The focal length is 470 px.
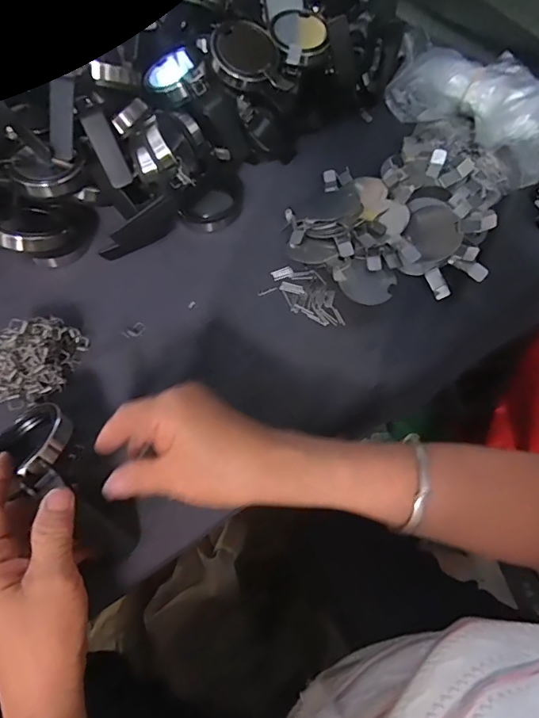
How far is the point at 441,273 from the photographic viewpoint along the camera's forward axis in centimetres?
44.3

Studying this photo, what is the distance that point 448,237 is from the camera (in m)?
0.445

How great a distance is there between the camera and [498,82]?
52.2 centimetres

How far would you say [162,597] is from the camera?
0.506 metres

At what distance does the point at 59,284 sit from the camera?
471 mm

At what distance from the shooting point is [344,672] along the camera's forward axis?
364 mm

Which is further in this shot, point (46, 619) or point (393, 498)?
point (393, 498)

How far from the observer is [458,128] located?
1.800ft

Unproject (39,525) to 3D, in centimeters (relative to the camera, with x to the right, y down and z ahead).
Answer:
(-13.5, 9.8, 27.6)

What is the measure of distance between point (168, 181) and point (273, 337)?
0.172 metres

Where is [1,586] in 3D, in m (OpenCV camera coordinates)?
(-0.147, 0.125, 0.257)

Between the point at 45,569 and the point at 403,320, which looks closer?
the point at 45,569

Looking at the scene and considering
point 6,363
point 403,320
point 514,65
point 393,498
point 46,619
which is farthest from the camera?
point 514,65

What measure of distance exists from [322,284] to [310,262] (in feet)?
0.095

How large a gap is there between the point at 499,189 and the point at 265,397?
357 millimetres

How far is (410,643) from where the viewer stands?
0.351 m

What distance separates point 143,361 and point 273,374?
0.373ft

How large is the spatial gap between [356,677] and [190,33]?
63.3cm

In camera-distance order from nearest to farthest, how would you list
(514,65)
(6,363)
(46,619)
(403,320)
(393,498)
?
(46,619)
(393,498)
(6,363)
(403,320)
(514,65)

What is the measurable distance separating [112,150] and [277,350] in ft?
0.789

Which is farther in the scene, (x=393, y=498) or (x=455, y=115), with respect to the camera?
(x=455, y=115)

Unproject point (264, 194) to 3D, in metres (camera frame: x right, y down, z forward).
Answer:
(-0.006, -0.185, 0.529)

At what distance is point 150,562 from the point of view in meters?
0.344
